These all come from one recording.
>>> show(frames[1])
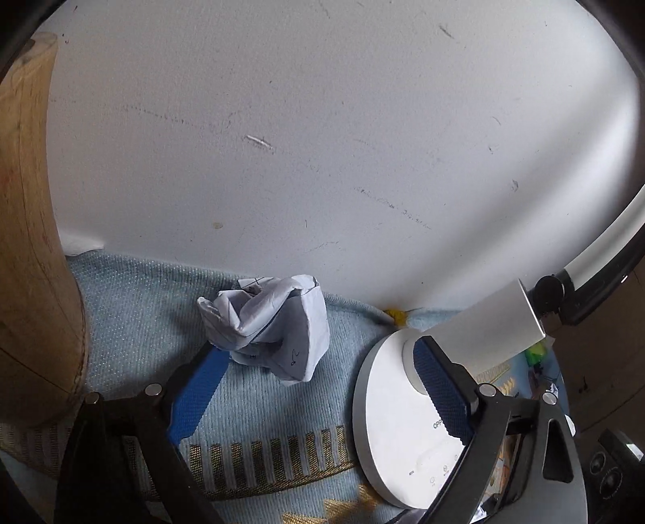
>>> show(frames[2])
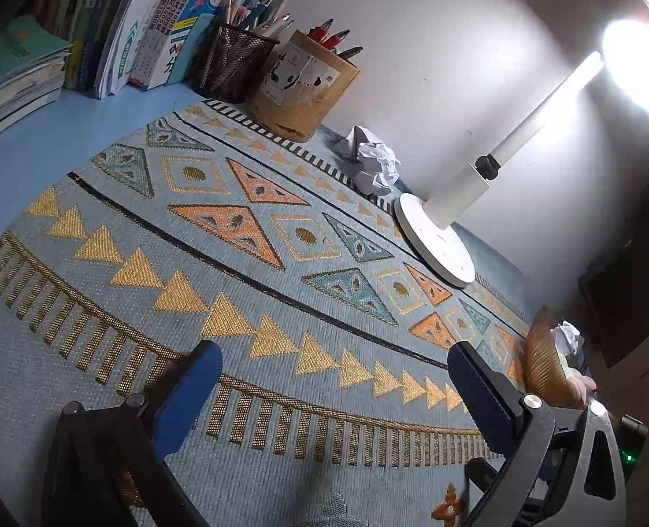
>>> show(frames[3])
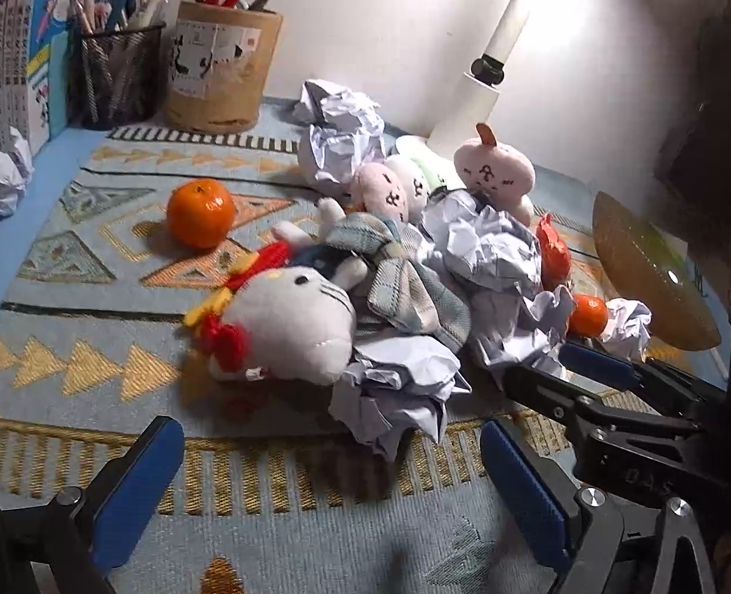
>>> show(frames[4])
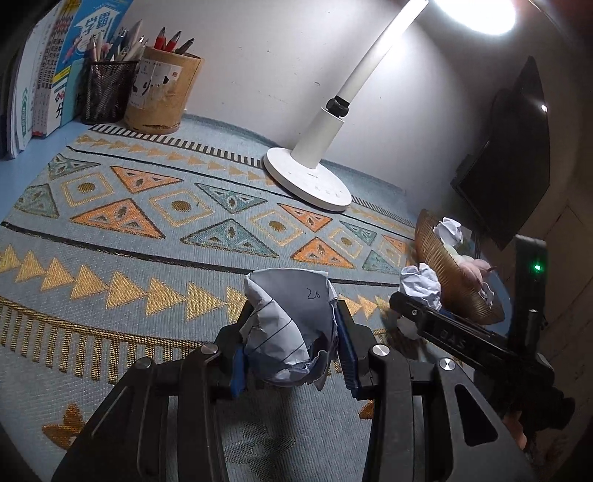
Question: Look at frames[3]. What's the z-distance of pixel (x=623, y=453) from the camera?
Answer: 9.6 cm

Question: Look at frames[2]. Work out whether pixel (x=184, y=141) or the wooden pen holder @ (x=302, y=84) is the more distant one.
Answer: the wooden pen holder @ (x=302, y=84)

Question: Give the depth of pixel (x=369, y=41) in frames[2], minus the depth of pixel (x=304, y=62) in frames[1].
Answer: 20.3 cm

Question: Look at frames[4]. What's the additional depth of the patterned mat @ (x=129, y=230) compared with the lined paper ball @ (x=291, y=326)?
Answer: 4.8 cm

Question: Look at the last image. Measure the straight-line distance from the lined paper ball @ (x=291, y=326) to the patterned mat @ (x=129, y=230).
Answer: 13.9 cm

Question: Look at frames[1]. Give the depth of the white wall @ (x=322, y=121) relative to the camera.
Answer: 8.9 cm

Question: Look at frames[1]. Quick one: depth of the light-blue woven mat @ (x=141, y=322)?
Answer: 11.9 cm

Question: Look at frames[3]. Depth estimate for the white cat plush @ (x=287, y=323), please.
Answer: 11.6 cm

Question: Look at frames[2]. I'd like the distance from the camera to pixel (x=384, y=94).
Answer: 32.1 cm

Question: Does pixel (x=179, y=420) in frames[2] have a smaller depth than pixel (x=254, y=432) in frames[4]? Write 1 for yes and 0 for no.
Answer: 1

